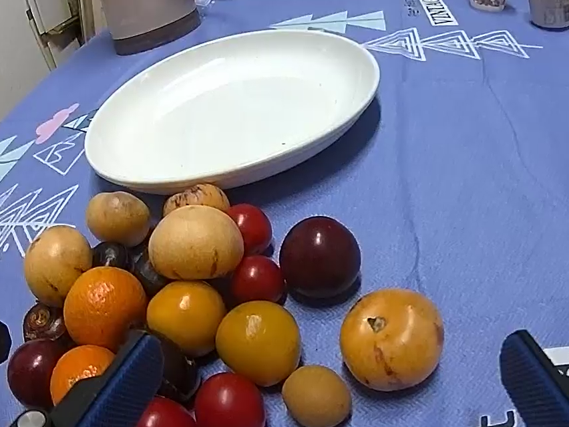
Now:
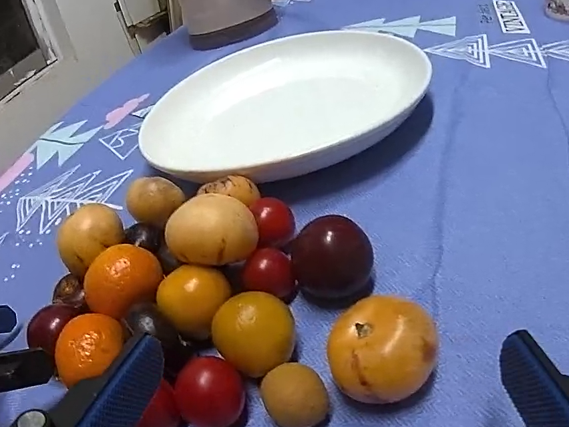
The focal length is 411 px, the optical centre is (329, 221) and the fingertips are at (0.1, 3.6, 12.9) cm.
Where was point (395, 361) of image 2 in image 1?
[415, 348]
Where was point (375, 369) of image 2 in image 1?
[400, 358]
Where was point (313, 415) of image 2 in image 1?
[342, 412]
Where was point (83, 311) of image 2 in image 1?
[69, 344]
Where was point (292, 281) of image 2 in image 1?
[282, 286]
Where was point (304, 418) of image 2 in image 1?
[334, 417]
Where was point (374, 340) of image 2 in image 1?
[392, 332]
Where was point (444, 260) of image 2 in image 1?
[422, 250]
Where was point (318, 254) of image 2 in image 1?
[310, 256]
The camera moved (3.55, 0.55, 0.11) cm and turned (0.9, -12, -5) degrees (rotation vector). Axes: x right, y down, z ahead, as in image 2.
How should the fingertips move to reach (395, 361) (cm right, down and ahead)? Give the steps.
In image 1: (415, 348)
Lens distortion: small
Without the rotation = (415, 348) rotated by (-0.9, 12, 5) degrees = (498, 375)
Shift in x = 498 - 395 = 103 px
Pixels from centre = 498 - 329 = 169 px
Depth = (focal length * move right - pixels from centre * move ahead) / shift = (411 * 3.55 - 169 * 0.11) / 103 = (1459.05 - 18.59) / 103 = 1440.46 / 103 = 14.0 cm
Right of the camera ~ 2.4 cm
Down from the camera ~ 5.0 cm
From the fingertips = (right, down, depth) - fingertips = (2.4, 5.0, 14.0) - (0.1, 3.6, 12.9) = (2.3, 1.4, 1.1) cm
Between the fingers? maybe
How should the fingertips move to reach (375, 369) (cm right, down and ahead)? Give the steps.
In image 1: (400, 358)
Lens distortion: small
Without the rotation = (400, 358) rotated by (-0.9, 12, 5) degrees = (480, 383)
Shift in x = 480 - 375 = 105 px
Pixels from centre = 480 - 329 = 151 px
Depth = (focal length * move right - pixels from centre * move ahead) / shift = (411 * 3.55 - 151 * 0.11) / 105 = (1459.05 - 16.61) / 105 = 1442.44 / 105 = 13.7 cm
Right of the camera ~ 1.6 cm
Down from the camera ~ 5.2 cm
From the fingertips = (right, down, depth) - fingertips = (1.6, 5.2, 13.7) - (0.1, 3.6, 12.9) = (1.5, 1.6, 0.8) cm
Between the fingers? maybe
